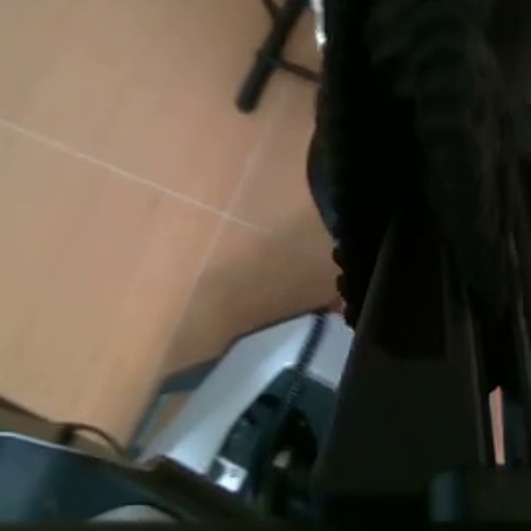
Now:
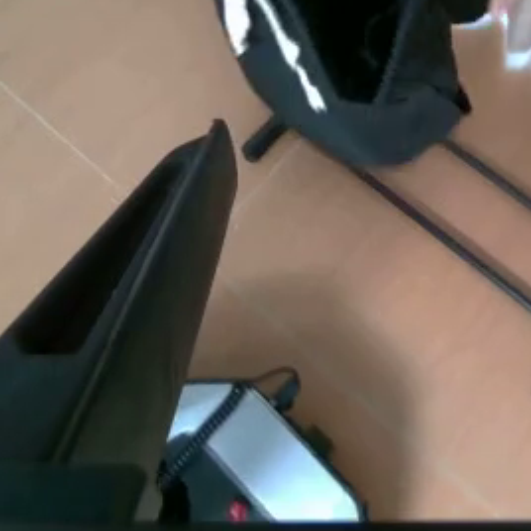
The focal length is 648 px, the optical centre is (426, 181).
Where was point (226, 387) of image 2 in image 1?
[307, 318]
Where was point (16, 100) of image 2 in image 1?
out of view
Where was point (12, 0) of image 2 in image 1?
out of view
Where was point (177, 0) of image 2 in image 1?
out of view
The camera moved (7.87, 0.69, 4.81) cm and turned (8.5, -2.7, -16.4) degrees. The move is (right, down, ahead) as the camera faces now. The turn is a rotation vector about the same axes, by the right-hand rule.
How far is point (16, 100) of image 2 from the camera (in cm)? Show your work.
Same point in image 1: out of view, so can't triangulate
Depth by eye ≈ 140.5 cm
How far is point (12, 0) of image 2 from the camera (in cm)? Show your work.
Same point in image 1: out of view, so can't triangulate
Depth by eye ≈ 149.7 cm
